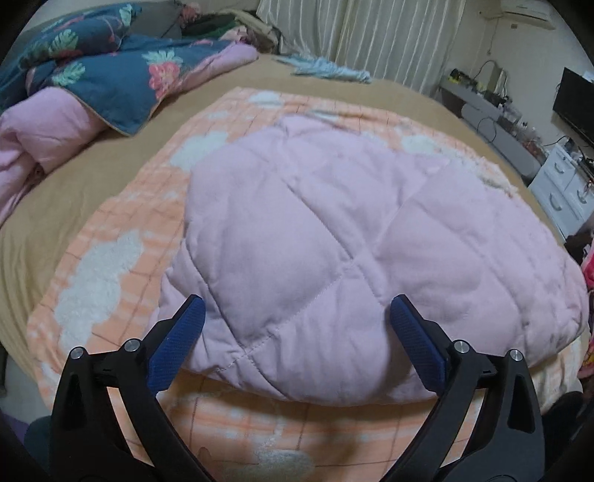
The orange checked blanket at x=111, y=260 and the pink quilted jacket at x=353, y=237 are 236 mm apart.
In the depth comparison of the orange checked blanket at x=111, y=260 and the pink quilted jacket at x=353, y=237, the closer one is the pink quilted jacket.
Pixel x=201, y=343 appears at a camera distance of 93 mm.
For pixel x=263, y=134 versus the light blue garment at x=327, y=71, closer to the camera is pixel x=263, y=134.
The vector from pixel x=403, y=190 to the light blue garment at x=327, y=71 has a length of 1048 mm.
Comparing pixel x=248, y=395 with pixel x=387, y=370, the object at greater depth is pixel x=248, y=395.
